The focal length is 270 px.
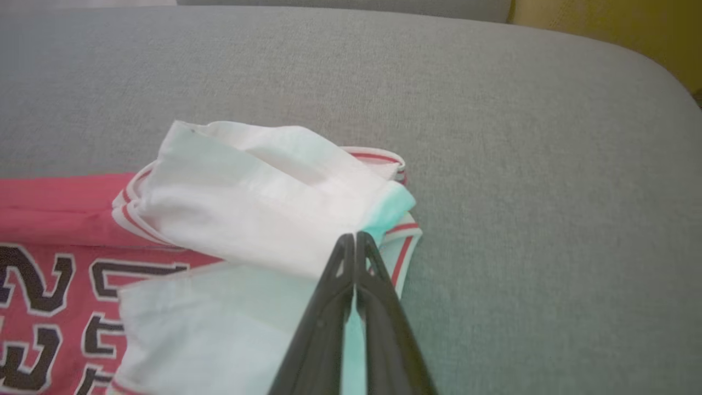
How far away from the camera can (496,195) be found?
0.628 ft

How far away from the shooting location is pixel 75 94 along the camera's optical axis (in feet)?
0.751

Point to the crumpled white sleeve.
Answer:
[247,192]

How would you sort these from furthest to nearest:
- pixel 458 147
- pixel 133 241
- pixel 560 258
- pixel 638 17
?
1. pixel 638 17
2. pixel 458 147
3. pixel 560 258
4. pixel 133 241

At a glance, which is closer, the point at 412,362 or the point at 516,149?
the point at 412,362

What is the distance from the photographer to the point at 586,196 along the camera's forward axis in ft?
0.634

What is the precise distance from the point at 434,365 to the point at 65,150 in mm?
314

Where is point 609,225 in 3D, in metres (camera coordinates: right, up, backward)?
(0.183, -0.004, -0.186)

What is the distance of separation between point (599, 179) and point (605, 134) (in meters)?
0.049

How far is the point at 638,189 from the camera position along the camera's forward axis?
197 mm

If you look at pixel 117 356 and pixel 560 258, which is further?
pixel 560 258

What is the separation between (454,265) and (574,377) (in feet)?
0.306

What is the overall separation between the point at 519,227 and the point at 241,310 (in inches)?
7.31

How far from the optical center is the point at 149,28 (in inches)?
10.54

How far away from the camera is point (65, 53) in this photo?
25.6cm

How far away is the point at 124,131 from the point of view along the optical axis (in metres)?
0.210

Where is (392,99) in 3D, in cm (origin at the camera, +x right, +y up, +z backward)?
(3.4, 9.9, -22.2)

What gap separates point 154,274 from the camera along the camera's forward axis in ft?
0.531
